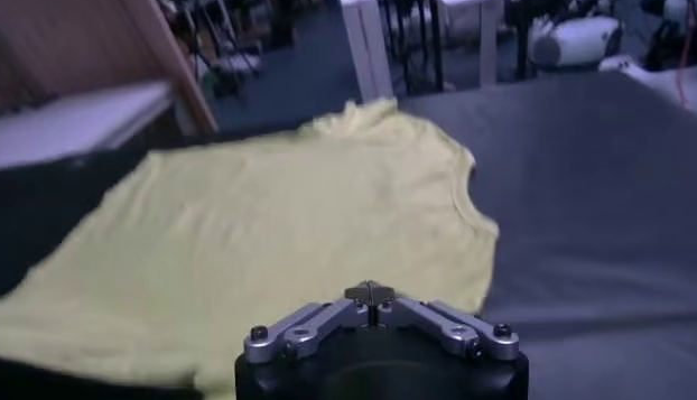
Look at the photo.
(1) Tell me the distance from the camera to the T-shirt at (271,240). [millimetres]
Solution: 464 mm
(2) is pixel (237,232) more distant from the lens than pixel (265,166)
(Y/N)
Solution: N
(3) i need the depth for pixel (536,352)
[millimetres]
Solution: 274 mm
